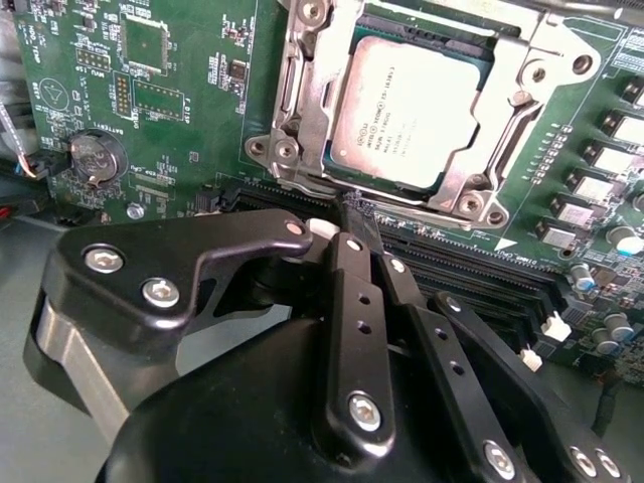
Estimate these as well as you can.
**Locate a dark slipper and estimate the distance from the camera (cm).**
I can't see the dark slipper here.

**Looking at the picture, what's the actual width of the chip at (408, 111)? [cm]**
4.4 centimeters

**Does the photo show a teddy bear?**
No

